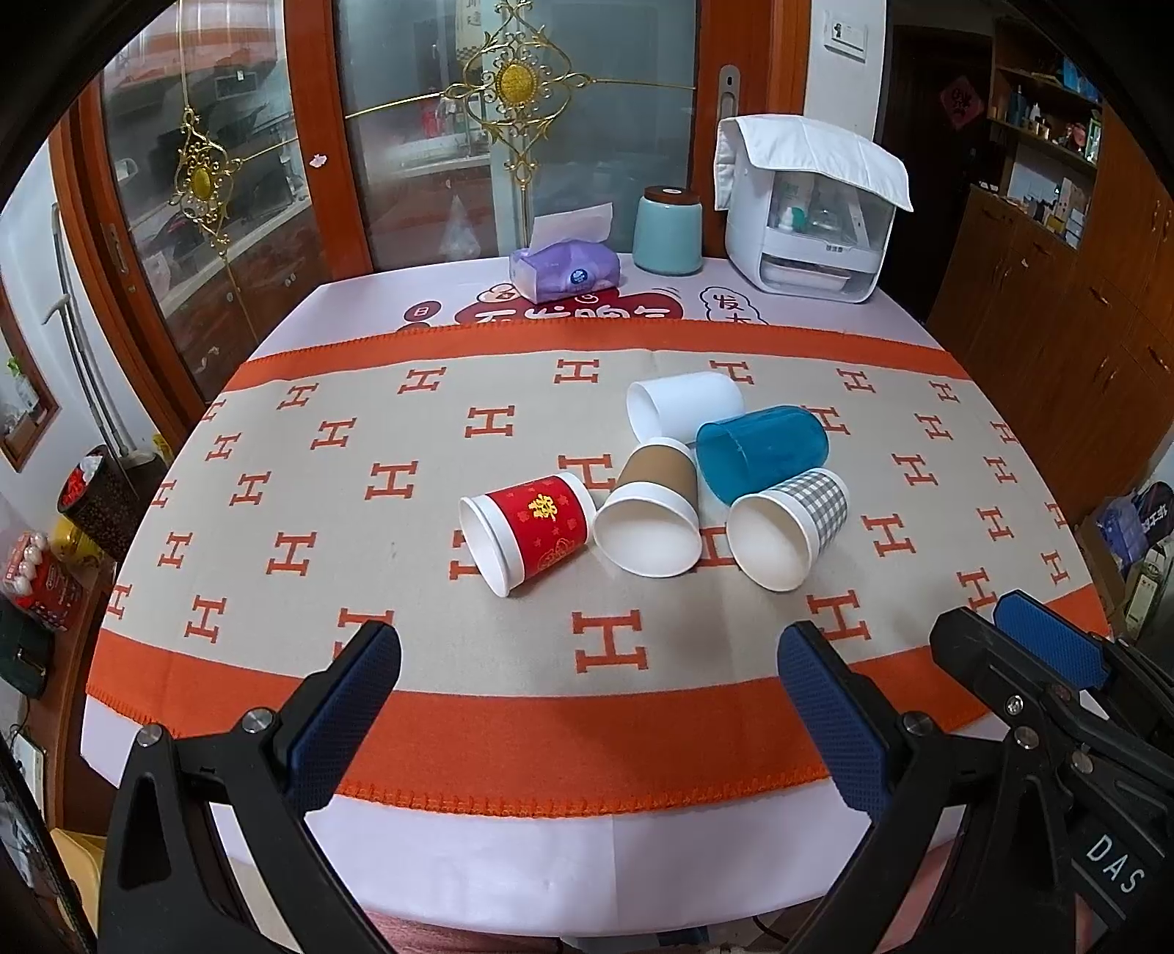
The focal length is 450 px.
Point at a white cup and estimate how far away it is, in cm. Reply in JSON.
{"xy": [686, 403], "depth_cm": 35.9}
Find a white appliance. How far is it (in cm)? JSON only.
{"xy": [807, 213], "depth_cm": 52.1}
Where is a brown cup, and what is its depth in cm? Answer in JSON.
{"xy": [652, 502], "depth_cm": 27.2}
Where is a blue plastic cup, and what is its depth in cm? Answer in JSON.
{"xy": [763, 449], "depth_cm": 32.1}
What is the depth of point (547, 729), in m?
0.249
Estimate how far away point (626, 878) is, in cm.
18.8
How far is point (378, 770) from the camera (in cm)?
22.5
